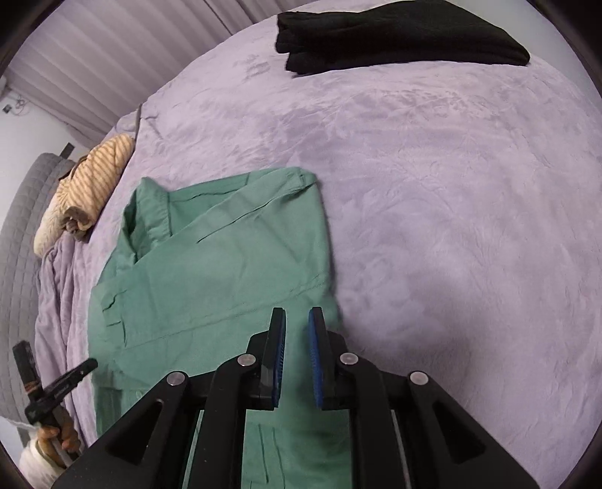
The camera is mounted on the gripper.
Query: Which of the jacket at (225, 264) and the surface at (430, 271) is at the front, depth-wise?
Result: The surface at (430, 271) is closer.
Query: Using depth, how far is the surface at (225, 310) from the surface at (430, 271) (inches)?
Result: It comes to 6 inches.
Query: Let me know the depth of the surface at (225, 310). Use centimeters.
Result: The depth is 19 centimeters.
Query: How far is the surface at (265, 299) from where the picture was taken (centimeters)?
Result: I'd estimate 18 centimeters.
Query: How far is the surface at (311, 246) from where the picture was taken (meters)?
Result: Somewhere near 0.17 meters.
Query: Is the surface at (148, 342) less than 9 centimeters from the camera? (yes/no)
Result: no
